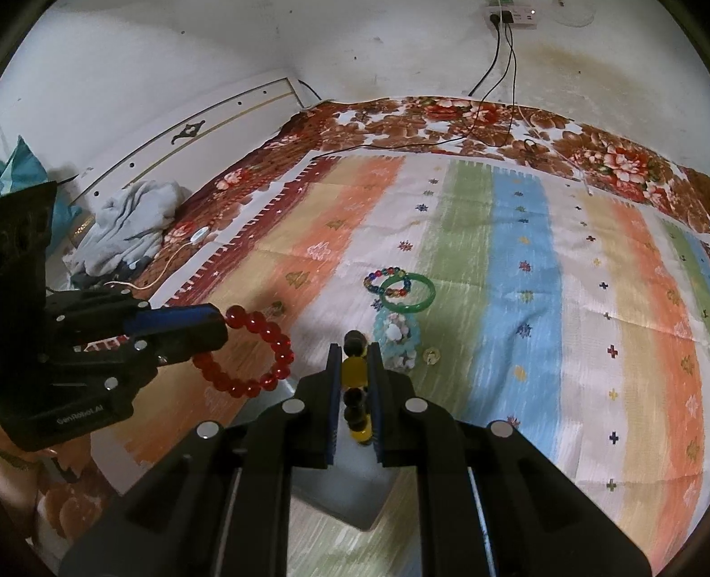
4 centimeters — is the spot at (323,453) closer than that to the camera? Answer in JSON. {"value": false}
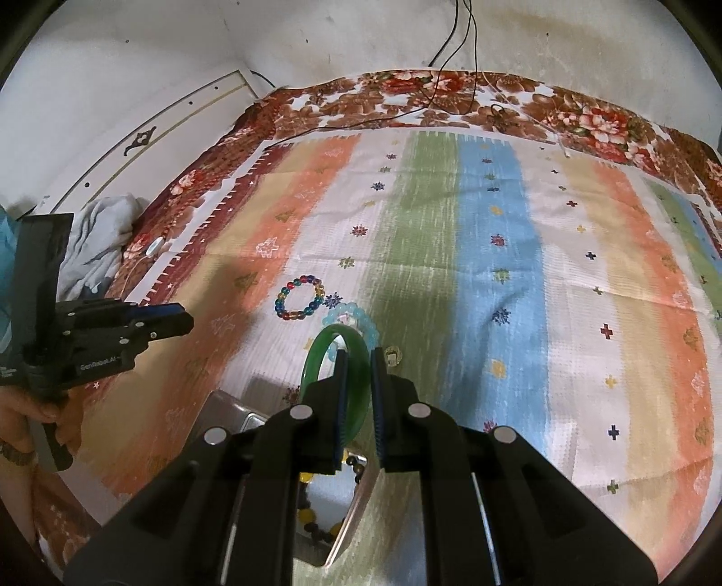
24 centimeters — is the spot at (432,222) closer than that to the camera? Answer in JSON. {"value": false}
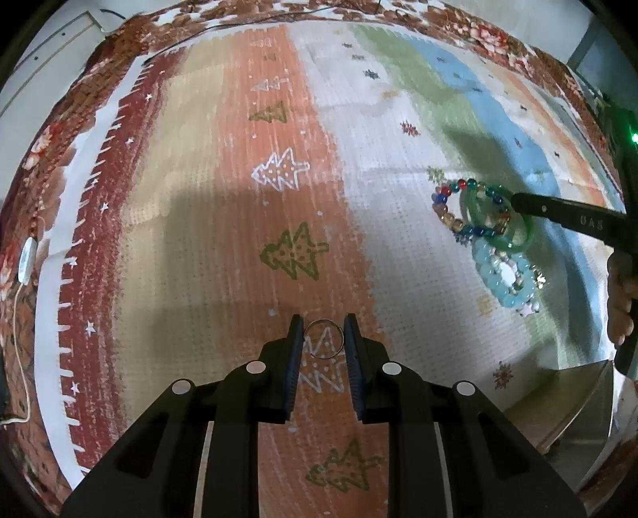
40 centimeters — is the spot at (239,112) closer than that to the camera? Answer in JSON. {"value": true}
